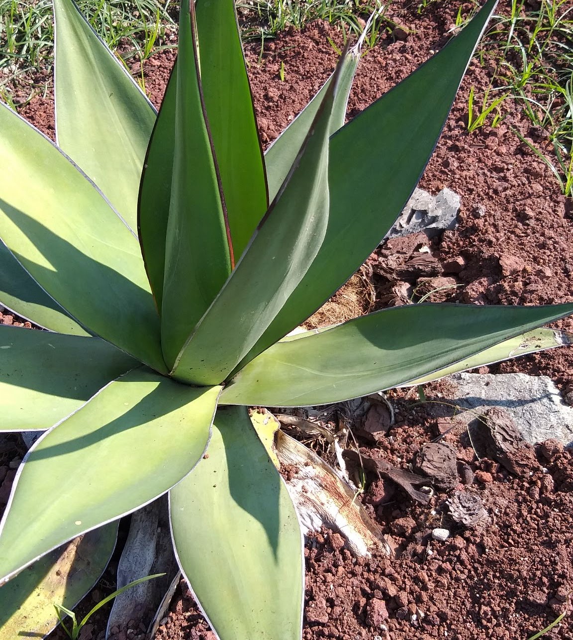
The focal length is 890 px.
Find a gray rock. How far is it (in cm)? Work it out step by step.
Location: (427, 214)
Endpoints: (386, 234), (459, 200)
Apparent size = sqrt((459 - 386)^2 + (234 - 200)^2) = 81 px
True size: about 10.1 cm
Depth = focal length * true size / apparent size = 890 * 10.1 / 81 = 111.0 cm
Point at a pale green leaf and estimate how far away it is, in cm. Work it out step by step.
Location: (304, 122)
Endpoints: (268, 196), (359, 47)
Apparent size = sqrt((359 - 268)^2 + (196 - 47)^2) = 175 px
True size: about 17.0 cm
Depth = focal length * true size / apparent size = 890 * 17.0 / 175 = 86.5 cm
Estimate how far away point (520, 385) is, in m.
0.963
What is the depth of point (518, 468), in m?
0.907
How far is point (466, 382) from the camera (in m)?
0.975
